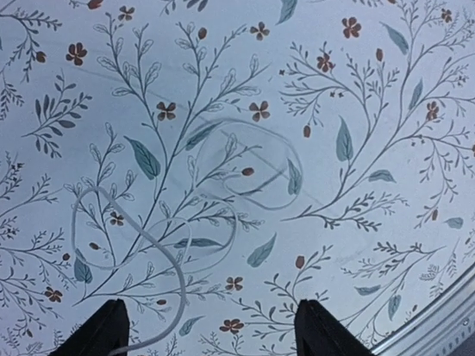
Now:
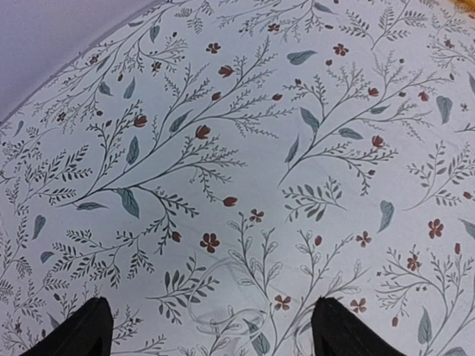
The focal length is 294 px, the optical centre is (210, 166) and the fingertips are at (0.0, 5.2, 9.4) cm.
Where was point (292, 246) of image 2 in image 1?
[171, 42]
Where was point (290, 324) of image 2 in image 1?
[180, 136]
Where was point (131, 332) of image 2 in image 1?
[16, 181]
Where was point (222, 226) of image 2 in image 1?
[88, 32]
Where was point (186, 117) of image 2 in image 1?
out of view
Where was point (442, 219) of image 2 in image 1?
[359, 18]
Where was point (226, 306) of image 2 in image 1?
[104, 125]
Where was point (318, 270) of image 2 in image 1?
[205, 68]
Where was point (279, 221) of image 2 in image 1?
[153, 15]
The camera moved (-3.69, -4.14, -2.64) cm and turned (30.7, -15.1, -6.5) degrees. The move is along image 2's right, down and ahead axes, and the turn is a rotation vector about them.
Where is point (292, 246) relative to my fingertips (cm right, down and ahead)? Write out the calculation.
Same point in image 1: (171, 42)
Lens distortion: too large to triangulate
Depth by eye ≈ 22.6 cm
Right of the camera ≈ 6.6 cm
Down from the camera ≈ 6.5 cm
Offset = (right, down, depth) - fingertips = (6.6, 6.5, 22.6) - (0.0, 5.2, 9.4) = (6.6, 1.3, 13.2) cm
Would the fingertips close on that exact spot? no
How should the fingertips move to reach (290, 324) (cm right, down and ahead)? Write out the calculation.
Same point in image 1: (180, 136)
Lens distortion: too large to triangulate
Depth by eye ≈ 20.5 cm
Right of the camera ≈ 6.4 cm
Down from the camera ≈ 12.5 cm
Offset = (right, down, depth) - fingertips = (6.4, 12.5, 20.5) - (0.0, 5.2, 9.4) = (6.4, 7.3, 11.1) cm
Would the fingertips close on that exact spot? no
